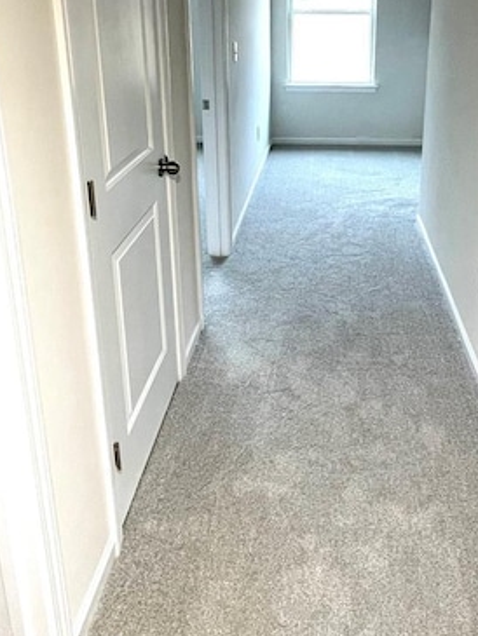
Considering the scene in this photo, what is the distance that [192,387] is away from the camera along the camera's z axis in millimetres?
2609

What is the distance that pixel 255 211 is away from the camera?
428 cm

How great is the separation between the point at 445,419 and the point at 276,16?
448 cm

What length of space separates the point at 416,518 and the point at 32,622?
3.51 feet

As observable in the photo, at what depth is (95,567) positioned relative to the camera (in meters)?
1.81

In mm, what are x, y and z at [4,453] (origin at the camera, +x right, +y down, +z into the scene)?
(-454, 235, 1344)

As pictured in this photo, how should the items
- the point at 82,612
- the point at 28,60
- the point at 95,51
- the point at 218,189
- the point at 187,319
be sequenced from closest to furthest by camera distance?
the point at 28,60 → the point at 95,51 → the point at 82,612 → the point at 187,319 → the point at 218,189

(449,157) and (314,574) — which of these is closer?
(314,574)

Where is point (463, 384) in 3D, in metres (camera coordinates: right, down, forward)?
(0.92, 0.24, 2.49)

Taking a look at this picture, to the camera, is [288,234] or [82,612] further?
[288,234]

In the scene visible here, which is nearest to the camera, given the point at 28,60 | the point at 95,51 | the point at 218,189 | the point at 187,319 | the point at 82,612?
the point at 28,60

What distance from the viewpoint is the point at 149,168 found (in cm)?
194

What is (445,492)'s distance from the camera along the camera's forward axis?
80.7 inches

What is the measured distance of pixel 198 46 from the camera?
3.58 m

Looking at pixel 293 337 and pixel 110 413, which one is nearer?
pixel 110 413

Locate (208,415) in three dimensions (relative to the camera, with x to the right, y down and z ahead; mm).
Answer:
(-100, 322, 2461)

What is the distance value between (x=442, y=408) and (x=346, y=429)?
1.28ft

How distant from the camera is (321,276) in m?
3.38

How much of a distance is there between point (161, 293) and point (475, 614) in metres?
1.33

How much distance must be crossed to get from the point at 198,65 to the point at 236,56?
0.42m

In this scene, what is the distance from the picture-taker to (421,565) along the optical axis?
1.85 meters

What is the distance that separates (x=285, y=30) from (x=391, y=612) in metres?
5.13

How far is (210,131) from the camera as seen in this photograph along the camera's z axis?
3245 mm
